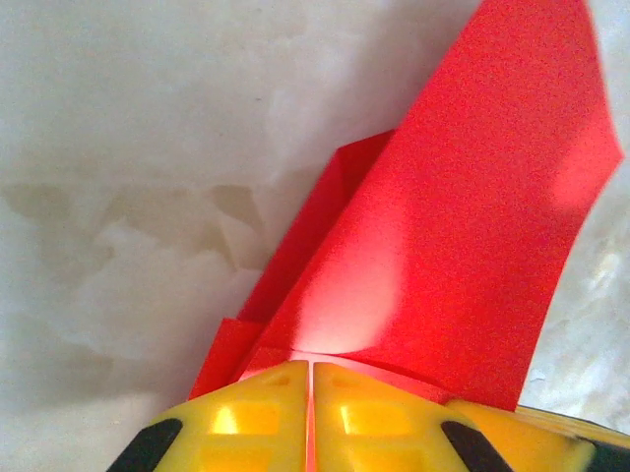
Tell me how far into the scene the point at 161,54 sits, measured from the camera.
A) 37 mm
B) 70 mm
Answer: B) 70 mm
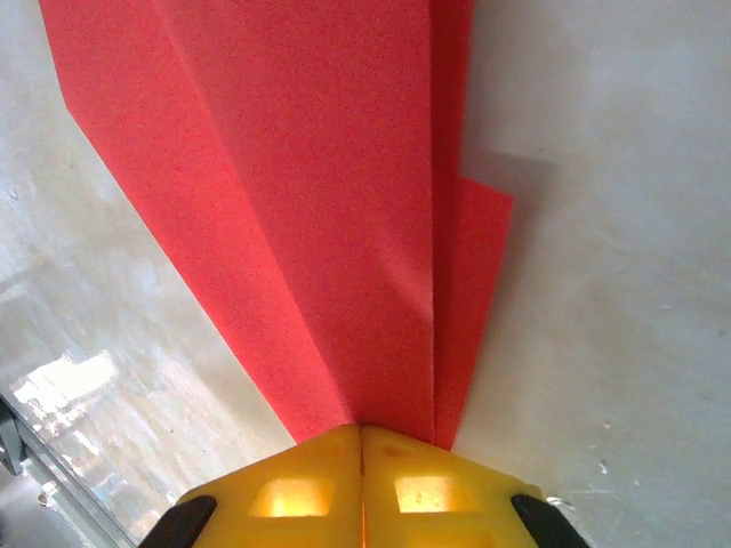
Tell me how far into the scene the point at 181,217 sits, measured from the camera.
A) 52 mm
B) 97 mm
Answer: B) 97 mm
